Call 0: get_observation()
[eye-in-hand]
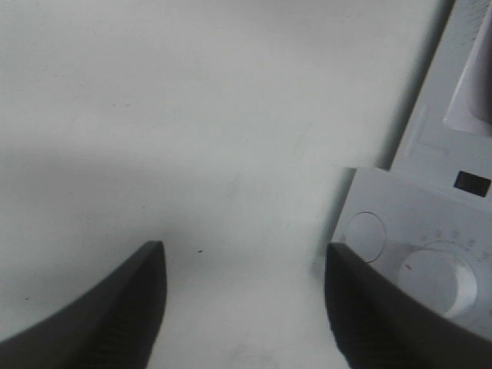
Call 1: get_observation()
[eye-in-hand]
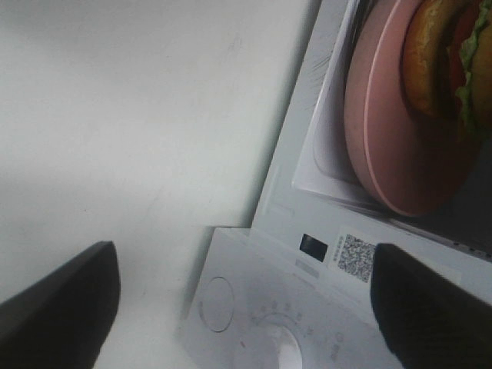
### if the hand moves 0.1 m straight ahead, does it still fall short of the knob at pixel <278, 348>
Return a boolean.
False

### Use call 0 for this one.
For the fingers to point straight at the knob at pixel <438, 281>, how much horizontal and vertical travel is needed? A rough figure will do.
0.11 m right and 0.06 m down, then it's aligned.

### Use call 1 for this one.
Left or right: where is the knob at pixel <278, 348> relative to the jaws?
My answer: right.

